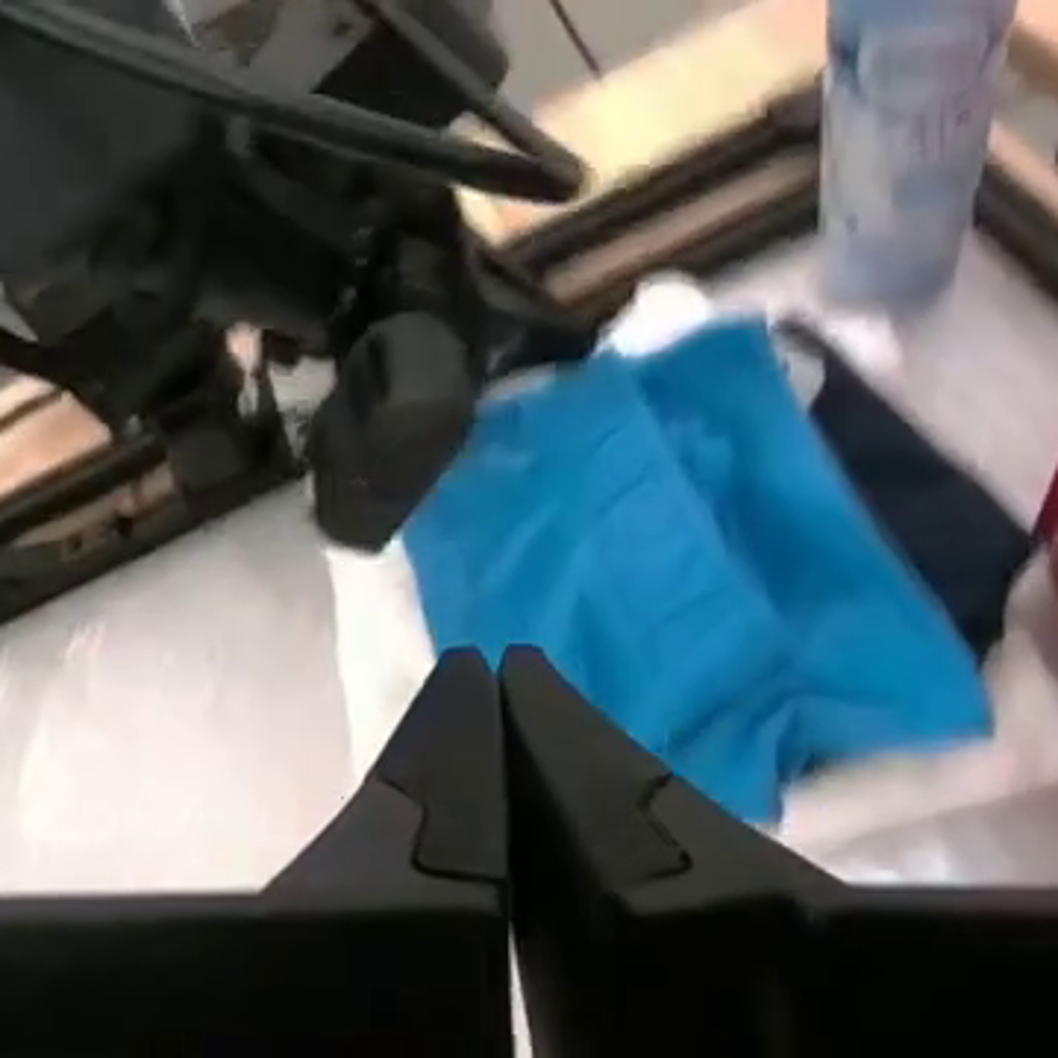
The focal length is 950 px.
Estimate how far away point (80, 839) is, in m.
0.424
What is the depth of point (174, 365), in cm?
40.9
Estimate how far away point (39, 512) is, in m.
0.507
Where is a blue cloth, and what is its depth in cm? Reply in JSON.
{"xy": [642, 533], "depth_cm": 29.9}
